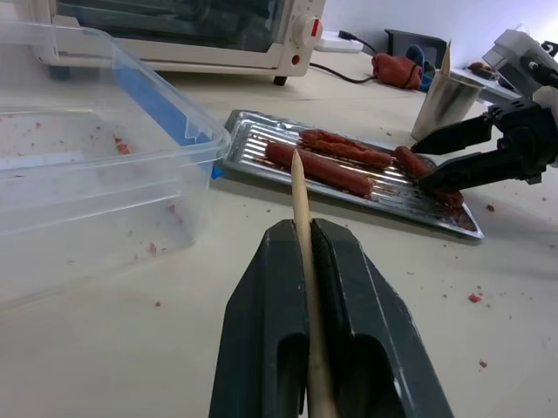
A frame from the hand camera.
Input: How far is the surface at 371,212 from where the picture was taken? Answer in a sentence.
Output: From where the picture was taken, the surface at 371,212 is about 27.6cm away.
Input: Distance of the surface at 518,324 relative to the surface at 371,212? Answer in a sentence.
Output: The surface at 371,212 and the surface at 518,324 are 12.1cm apart.
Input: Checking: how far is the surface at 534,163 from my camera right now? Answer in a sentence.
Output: The distance between the lens and the surface at 534,163 is 27.3cm.
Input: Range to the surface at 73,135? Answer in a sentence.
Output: The depth of the surface at 73,135 is 26.4cm.
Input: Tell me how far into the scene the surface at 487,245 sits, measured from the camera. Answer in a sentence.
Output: In this image, the depth of the surface at 487,245 is roughly 28.0cm.
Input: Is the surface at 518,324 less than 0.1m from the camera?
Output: nope
